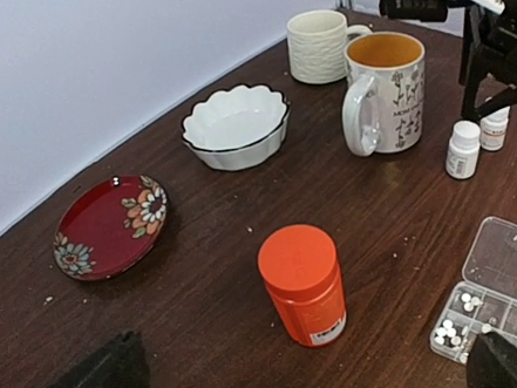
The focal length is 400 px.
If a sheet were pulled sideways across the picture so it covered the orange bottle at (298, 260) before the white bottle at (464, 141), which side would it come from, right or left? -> left
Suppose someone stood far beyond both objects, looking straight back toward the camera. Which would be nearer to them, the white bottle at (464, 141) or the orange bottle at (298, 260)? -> the white bottle
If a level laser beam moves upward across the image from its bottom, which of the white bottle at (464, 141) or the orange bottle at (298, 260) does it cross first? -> the orange bottle
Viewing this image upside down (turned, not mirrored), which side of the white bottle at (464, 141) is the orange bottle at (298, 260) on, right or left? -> right
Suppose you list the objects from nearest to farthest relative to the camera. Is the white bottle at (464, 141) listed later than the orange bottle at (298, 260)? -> yes
